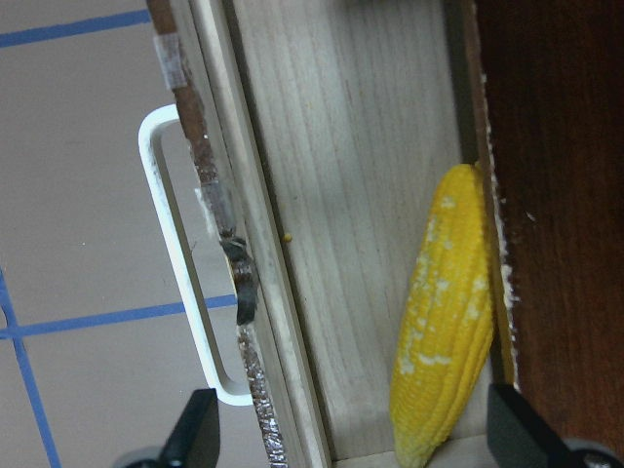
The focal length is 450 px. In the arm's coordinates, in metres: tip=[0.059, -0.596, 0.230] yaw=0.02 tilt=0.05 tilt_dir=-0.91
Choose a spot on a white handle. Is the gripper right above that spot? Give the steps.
White handle: at (232, 392)
Spot straight below the gripper: (331, 303)
Offset right in the image ≈ -0.058 m
Offset up in the image ≈ -0.043 m
Image right, in the arm's axes = (cos(yaw), sin(yaw)) = (cos(0.02), sin(0.02)) = (1.000, 0.020)
Image up, in the arm's axes = (-sin(yaw), cos(yaw)) = (-0.020, 1.000)
Move = offset right × image right + offset up × image up = -0.058 × (1.000, 0.020) + (-0.043) × (-0.020, 1.000) = (-0.057, -0.044) m
Target = tip + move = (0.059, -0.596) + (-0.057, -0.044) = (0.002, -0.640) m
Length of the move = √((-0.057)² + (-0.044)²) = 0.072 m
Lined up (within 0.02 m)? 0.072 ≥ 0.02, so no
